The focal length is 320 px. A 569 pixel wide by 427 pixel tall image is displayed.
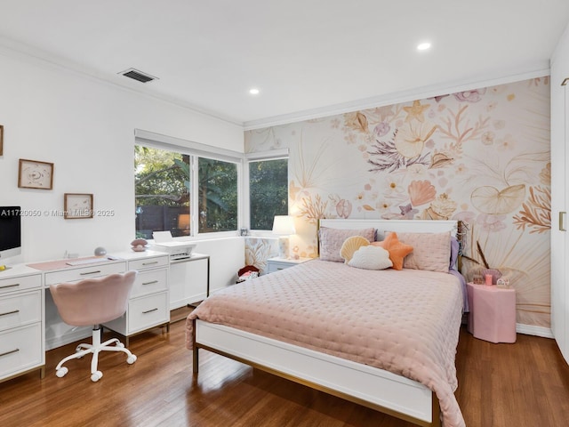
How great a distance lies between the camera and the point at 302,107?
4.20 m

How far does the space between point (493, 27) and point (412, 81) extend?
102cm

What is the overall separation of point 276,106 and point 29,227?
2.94m

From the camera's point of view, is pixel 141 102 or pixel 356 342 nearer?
pixel 356 342

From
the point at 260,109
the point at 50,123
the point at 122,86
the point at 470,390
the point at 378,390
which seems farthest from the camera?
the point at 260,109

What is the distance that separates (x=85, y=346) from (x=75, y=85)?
234 centimetres

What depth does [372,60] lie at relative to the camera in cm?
289

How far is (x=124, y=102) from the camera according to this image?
3.38m

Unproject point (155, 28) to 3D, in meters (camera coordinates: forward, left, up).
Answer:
(2.36, 0.96, 1.37)

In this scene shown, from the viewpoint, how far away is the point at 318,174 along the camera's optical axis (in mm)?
4328

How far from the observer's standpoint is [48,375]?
7.77ft

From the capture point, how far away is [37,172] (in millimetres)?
2752

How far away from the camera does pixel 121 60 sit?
2834 millimetres

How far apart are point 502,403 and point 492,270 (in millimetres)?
1570

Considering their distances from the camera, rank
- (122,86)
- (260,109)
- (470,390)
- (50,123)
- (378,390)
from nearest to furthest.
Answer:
(378,390) < (470,390) < (50,123) < (122,86) < (260,109)

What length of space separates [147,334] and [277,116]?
10.6ft

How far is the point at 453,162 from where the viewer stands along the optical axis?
3.45 metres

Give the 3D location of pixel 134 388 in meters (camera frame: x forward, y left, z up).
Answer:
(2.21, 1.04, -1.22)

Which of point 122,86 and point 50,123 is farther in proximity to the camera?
point 122,86

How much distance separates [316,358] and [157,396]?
1.13 m

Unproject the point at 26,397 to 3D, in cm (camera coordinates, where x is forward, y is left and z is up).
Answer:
(210, 171, -121)

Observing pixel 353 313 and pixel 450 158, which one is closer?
pixel 353 313

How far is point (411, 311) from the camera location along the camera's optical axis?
192cm
